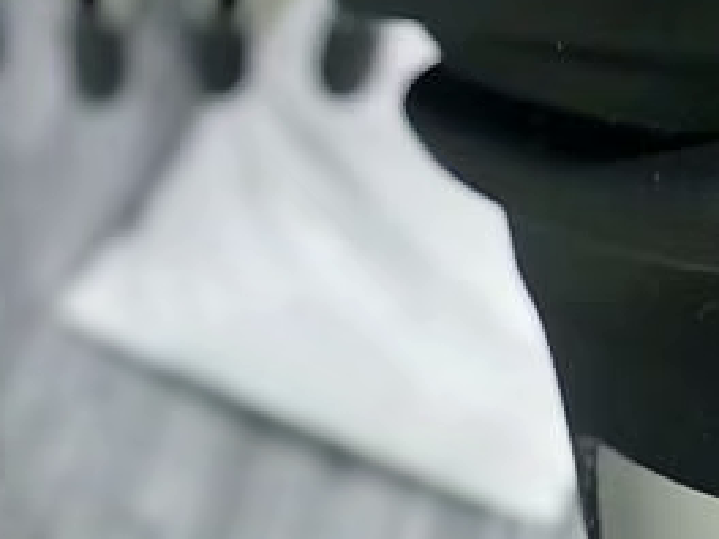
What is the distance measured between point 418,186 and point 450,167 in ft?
1.717

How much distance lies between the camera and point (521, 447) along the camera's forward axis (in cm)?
62.5

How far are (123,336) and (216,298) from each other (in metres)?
0.068

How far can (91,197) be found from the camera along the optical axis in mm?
575

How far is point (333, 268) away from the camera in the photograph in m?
0.595

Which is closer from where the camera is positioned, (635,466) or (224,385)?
(635,466)

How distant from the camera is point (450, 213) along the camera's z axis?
2.041 feet

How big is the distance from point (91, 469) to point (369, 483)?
189 millimetres

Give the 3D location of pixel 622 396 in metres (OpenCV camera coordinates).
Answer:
(0.031, 0.015, 0.112)

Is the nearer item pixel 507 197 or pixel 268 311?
pixel 507 197

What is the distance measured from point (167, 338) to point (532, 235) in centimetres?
48.6

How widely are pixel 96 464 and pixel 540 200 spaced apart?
506 millimetres

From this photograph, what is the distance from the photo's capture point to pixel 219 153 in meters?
0.589

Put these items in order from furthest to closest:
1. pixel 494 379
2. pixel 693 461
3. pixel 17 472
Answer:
pixel 494 379, pixel 17 472, pixel 693 461

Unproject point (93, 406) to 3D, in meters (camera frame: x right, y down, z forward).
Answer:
(-0.176, 0.092, 0.547)

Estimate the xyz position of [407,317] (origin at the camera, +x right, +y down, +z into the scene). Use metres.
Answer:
(0.031, 0.033, 0.606)

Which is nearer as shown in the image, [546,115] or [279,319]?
[546,115]

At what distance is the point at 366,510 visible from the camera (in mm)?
595

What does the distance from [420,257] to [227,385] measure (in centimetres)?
16.2

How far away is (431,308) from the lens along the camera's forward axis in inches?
24.07

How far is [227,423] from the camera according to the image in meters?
0.570

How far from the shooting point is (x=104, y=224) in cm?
57.2

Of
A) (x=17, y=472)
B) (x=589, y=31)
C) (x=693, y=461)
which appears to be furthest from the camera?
(x=17, y=472)
